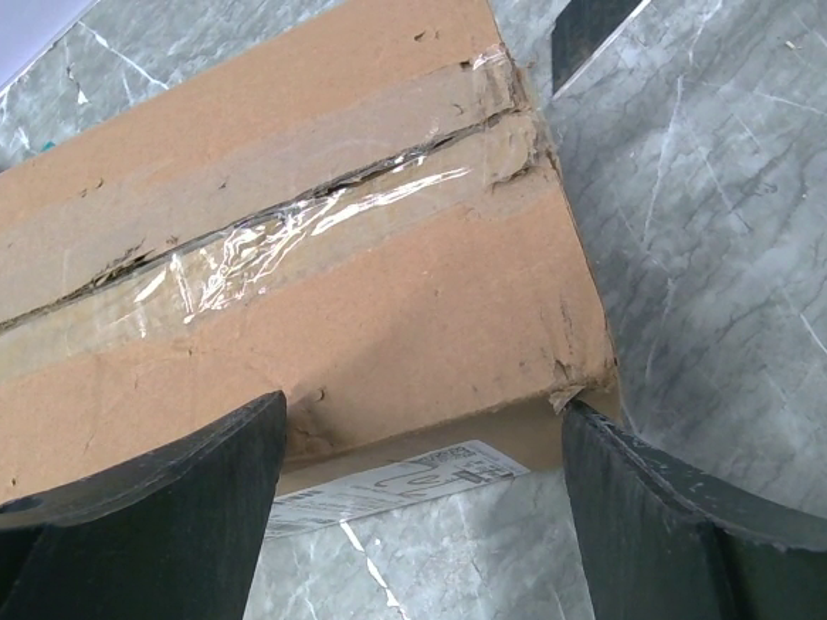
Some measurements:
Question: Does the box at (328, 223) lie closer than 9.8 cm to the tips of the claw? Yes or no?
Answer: yes

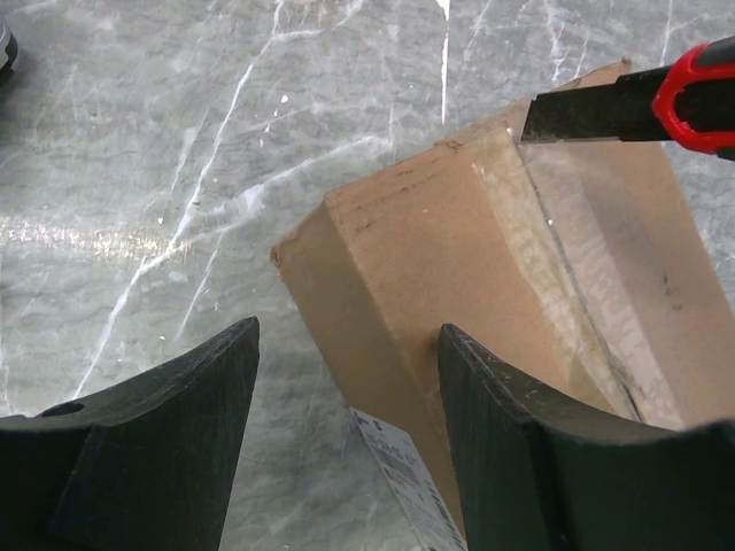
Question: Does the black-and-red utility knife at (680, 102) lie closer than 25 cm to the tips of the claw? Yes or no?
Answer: yes

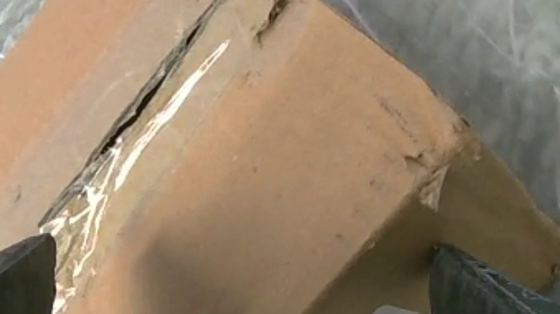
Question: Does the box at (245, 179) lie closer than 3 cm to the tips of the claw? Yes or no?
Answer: yes

